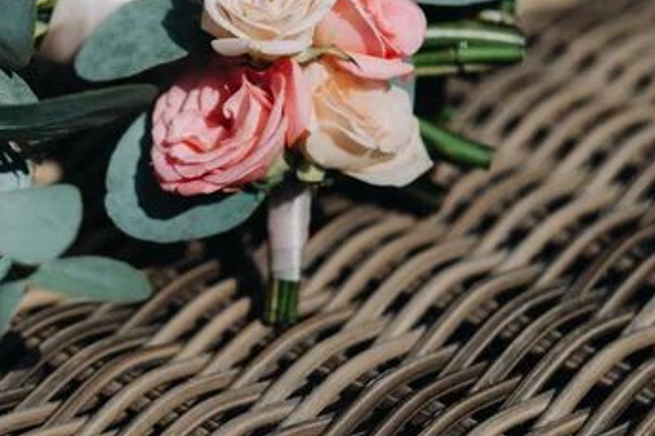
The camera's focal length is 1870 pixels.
The estimated distance from the pink rose at (227, 126) to point (130, 183) is 3.6 cm.
As the crow flies, point (631, 176) to point (111, 355) is 21.9 cm.
Checking the pink rose at (227, 126) against point (631, 176), the one with less depth is the pink rose at (227, 126).
As far as I can tell, point (111, 355) is 58.6 cm from the camera.
The camera sees point (130, 183) at a depth of 56.8 cm.
From the lens, point (120, 341) is about 59.1 cm away.
